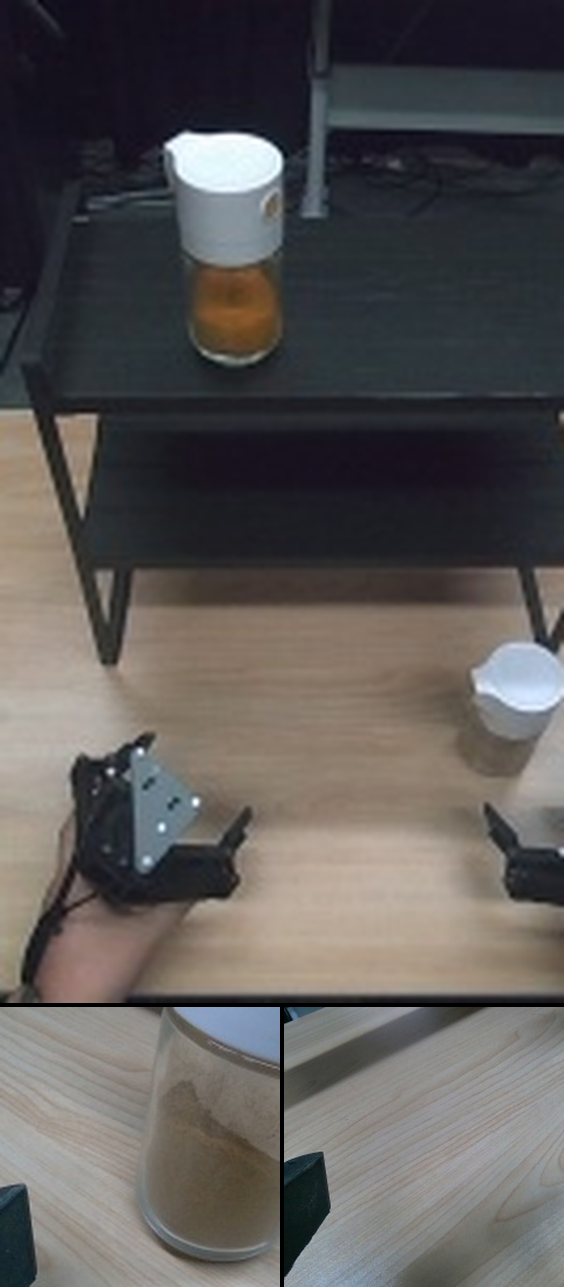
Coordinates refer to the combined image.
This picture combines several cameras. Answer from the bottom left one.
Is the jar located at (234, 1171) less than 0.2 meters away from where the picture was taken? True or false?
true
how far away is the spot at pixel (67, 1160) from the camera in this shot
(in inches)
4.3 inches
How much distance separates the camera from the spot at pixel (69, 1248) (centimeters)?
9.0 centimeters
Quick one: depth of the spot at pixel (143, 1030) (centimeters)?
17.5 centimeters
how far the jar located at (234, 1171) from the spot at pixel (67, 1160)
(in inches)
2.1 inches
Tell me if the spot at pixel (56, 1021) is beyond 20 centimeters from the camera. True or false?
false
